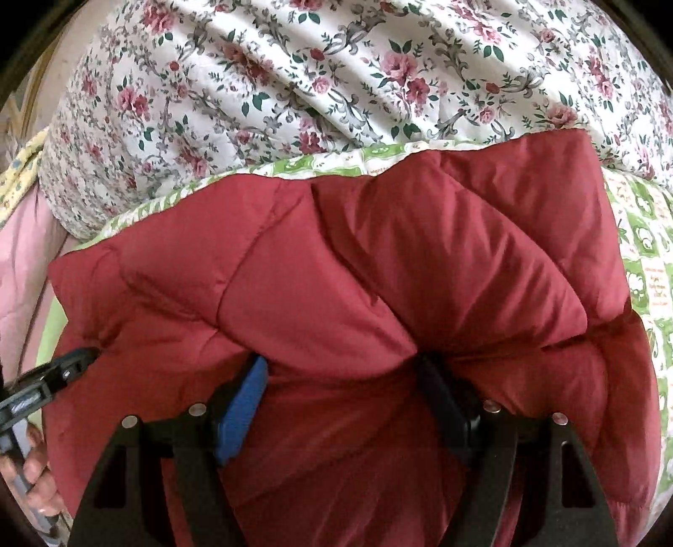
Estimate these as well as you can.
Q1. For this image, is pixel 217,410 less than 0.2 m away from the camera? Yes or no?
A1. yes

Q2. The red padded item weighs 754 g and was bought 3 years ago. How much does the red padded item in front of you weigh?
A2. The red padded item weighs 754 g.

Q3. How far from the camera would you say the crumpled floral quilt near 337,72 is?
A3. 0.152 m

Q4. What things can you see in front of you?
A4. Red padded fabric, floral bedding, patterned sheet, grippers, a hand

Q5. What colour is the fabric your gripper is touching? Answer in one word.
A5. Red

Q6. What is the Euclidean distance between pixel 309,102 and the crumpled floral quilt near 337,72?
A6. 0.035 m

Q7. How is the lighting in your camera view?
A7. Bright and fairly even

